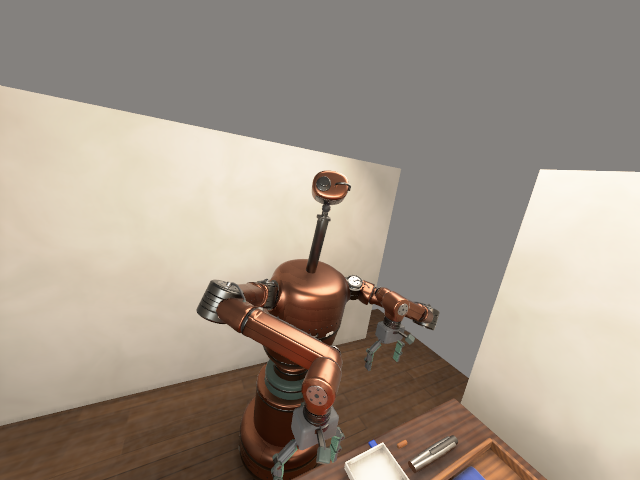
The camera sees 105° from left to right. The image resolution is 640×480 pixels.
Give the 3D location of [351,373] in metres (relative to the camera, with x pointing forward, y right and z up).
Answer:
(2.154, 0.277, -1.173)

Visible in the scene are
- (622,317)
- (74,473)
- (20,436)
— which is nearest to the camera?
(622,317)

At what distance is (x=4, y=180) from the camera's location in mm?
1149

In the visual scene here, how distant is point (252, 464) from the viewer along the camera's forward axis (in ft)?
4.24

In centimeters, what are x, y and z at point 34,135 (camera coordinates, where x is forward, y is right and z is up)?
(115.4, -134.4, 49.2)

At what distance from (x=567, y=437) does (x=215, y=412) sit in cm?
192.7

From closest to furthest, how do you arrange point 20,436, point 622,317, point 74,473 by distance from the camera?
point 622,317 → point 74,473 → point 20,436

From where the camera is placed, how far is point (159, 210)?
1468 millimetres

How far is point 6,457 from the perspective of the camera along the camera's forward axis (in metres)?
1.26

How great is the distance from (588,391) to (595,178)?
0.93 meters

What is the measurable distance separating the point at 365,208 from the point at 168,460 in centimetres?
211.6

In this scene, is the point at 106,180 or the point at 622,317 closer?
the point at 622,317

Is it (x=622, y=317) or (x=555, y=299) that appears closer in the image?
(x=622, y=317)

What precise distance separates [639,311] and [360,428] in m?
1.57

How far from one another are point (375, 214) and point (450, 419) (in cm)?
159.0

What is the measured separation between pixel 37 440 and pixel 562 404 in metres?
2.72

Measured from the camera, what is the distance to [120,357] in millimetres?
1589

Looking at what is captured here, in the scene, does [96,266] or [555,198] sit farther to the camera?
[96,266]

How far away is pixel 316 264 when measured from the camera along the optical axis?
1174 mm

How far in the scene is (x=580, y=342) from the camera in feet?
3.59

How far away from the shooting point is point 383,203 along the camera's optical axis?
7.465 feet

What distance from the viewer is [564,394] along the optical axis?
1.14 m

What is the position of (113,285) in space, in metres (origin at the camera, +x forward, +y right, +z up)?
(1.464, -1.233, -0.272)
